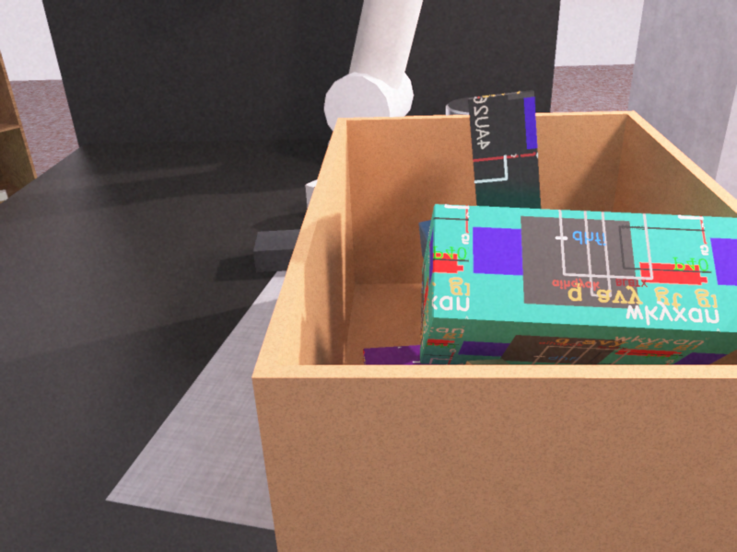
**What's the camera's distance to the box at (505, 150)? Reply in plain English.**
The box at (505, 150) sits about 38.1 centimeters away.

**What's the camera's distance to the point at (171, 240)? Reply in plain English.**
The point at (171, 240) sits about 78.4 centimeters away.

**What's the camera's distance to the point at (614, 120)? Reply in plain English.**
The point at (614, 120) sits about 57.6 centimeters away.

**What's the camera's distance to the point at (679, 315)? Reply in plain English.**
The point at (679, 315) sits about 32.6 centimeters away.

